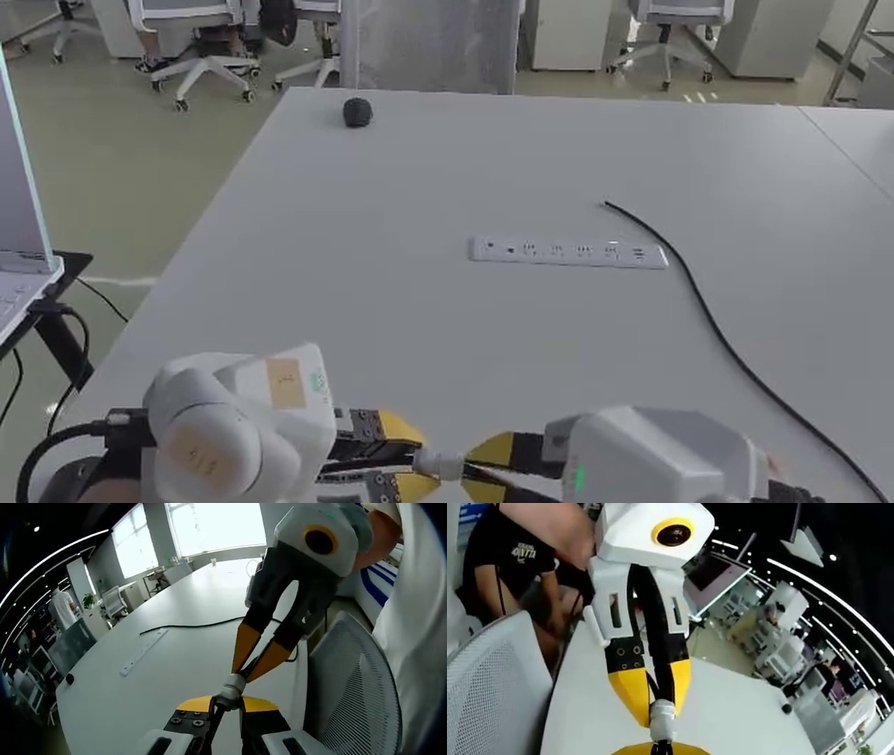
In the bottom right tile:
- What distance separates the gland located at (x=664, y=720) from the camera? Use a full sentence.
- From the viewpoint of this photo, the gland located at (x=664, y=720) is 12.2 centimetres away.
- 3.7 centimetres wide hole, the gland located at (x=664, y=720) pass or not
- yes
